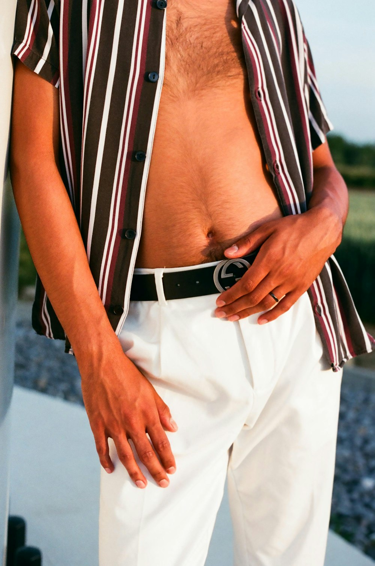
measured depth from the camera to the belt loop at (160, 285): 110.3 centimeters
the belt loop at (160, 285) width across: 1.0 centimeters
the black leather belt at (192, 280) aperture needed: 3.5 centimeters
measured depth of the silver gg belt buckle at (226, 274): 111.0 centimeters
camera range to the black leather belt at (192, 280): 110.6 centimeters
